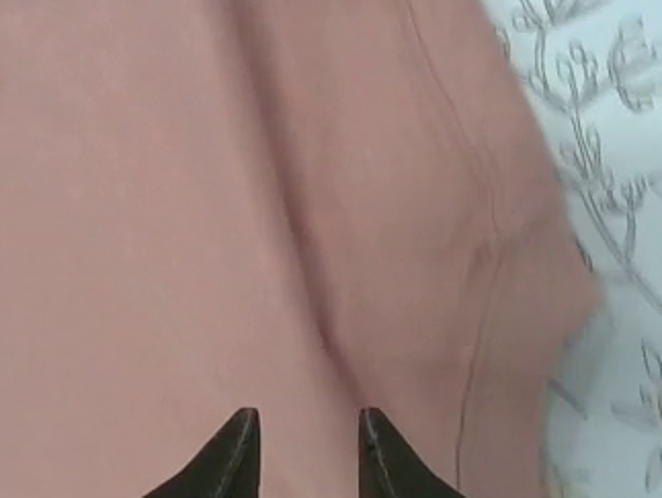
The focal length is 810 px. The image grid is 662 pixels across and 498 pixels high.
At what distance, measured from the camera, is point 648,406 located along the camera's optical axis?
201mm

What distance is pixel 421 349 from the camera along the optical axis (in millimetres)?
225

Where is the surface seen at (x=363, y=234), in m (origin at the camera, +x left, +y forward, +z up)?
(-0.009, 0.231, 0.004)

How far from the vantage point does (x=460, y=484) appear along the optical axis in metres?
0.221

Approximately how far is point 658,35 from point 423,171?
0.066 meters

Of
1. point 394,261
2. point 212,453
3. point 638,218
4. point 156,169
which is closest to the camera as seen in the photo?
point 212,453

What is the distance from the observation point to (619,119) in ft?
0.666

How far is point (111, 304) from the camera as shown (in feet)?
0.877

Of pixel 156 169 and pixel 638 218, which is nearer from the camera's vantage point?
pixel 638 218

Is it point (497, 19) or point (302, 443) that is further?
point (302, 443)

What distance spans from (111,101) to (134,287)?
0.199ft

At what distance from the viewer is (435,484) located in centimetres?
10.2

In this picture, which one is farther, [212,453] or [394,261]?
[394,261]

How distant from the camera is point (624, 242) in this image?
203 millimetres

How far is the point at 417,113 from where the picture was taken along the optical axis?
0.223 meters

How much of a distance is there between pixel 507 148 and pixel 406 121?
2.9 centimetres

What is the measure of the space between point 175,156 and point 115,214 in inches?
1.17

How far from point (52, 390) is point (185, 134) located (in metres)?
0.103

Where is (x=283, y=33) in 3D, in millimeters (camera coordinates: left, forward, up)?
(14, 239, 62)

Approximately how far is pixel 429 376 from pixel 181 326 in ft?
0.271

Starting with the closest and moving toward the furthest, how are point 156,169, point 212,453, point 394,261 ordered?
point 212,453, point 394,261, point 156,169

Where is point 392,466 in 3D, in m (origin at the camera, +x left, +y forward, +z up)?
(-0.008, 0.109, -0.030)

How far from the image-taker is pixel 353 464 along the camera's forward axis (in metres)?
0.234
